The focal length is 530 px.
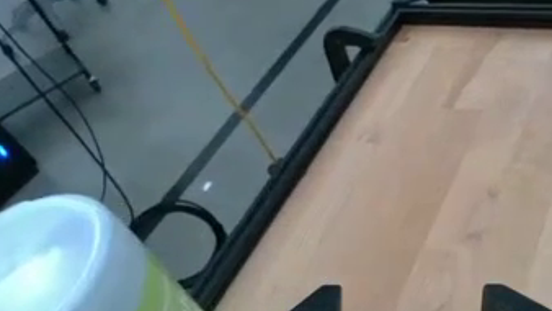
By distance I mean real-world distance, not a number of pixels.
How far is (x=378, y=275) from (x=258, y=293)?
0.110 meters

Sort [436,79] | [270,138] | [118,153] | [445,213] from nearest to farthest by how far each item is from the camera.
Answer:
[445,213] < [436,79] < [270,138] < [118,153]

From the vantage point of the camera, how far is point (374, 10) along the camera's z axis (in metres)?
2.484

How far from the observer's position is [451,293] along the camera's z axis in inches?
15.89

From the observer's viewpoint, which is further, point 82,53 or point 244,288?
point 82,53

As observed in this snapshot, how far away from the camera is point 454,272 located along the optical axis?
416 mm

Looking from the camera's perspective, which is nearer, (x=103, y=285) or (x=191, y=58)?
(x=103, y=285)

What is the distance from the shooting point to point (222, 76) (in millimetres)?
2536

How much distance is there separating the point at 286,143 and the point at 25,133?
56.97 inches

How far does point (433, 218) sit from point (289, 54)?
2.065m

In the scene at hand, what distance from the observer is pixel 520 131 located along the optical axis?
500 mm

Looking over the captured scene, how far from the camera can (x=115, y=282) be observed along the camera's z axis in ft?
0.855

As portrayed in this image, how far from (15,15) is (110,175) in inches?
70.84

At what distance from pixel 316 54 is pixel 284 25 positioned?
366 mm

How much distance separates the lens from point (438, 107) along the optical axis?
567mm

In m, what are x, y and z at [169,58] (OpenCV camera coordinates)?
(-0.523, -0.482, 2.845)

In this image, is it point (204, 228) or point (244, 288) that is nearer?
point (244, 288)

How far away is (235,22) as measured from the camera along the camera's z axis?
112.85 inches

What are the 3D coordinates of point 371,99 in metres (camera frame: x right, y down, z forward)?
(0.113, -0.066, 0.621)

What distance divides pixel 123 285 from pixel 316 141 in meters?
0.350

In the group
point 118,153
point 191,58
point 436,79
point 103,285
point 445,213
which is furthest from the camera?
point 191,58

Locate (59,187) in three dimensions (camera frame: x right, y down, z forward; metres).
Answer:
(-0.881, 0.139, 2.346)

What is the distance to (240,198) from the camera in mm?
1885
